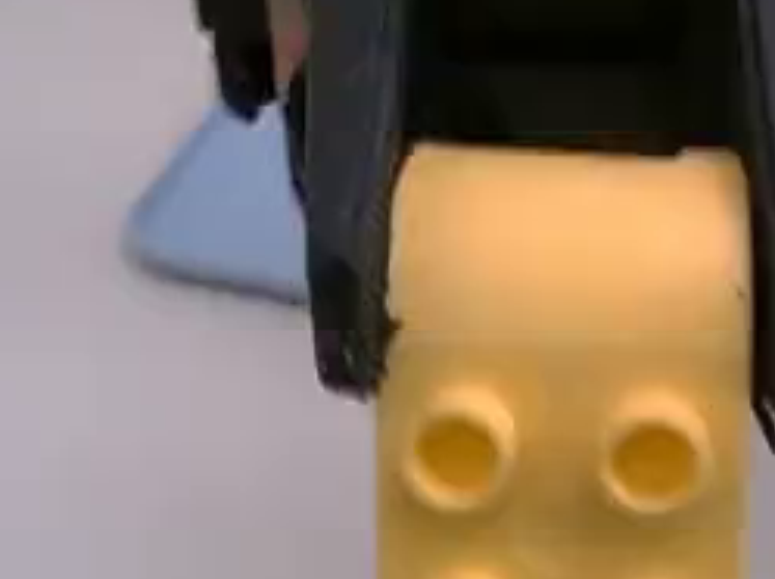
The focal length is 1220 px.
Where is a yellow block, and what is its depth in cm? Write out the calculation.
Position in the image: (568, 421)
Endpoints: (377, 428), (748, 433)
Apparent span = sqrt((748 - 377)^2 + (433 - 428)^2) = 371 px
Physical span: about 3.0 cm
Distance from the camera = focal length * physical span / apparent span = 1220 * 3.0 / 371 = 9.9 cm
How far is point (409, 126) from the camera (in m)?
0.108
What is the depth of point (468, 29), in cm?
16.5
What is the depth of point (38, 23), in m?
0.760
